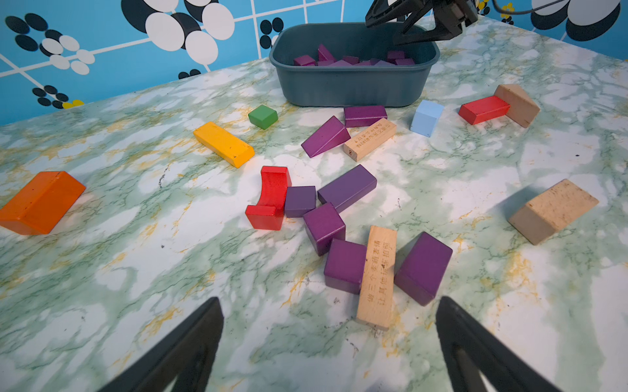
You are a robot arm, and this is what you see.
Input: Putting the tan block at pixel (376, 278) into the spot the red block at pixel (271, 196) currently occupies means moving it which way in the image, left or right?
Output: Left
Input: If the image is cropped to the columns between its right edge and the tan block at pixel (376, 278)'s center, is the red block at pixel (271, 196)'s center inside the crop?
Output: No
